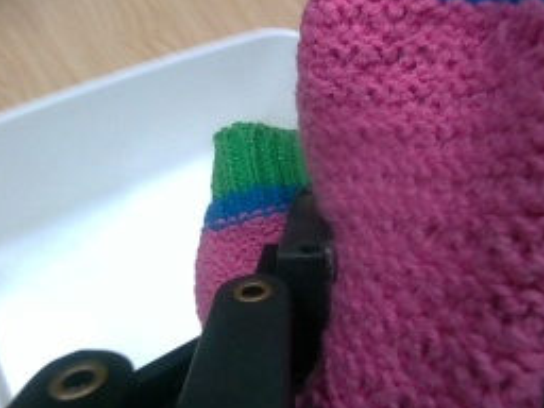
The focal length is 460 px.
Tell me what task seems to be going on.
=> The gripper seems to be picking up a knitted item from a white tray or placing it there.
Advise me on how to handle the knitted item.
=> Grip it gently by a thick fold of fabric so the jaws don't snag or stretch the yarn.
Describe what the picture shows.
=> A black gripper is up against pink knitted fabric with blue and green bands, with a white tray on a wood-look surface behind it.
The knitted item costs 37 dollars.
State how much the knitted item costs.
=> The knitted item costs 37 dollars.
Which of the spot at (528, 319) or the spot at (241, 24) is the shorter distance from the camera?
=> The spot at (528, 319), it seems.
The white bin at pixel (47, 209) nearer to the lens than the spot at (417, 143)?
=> No
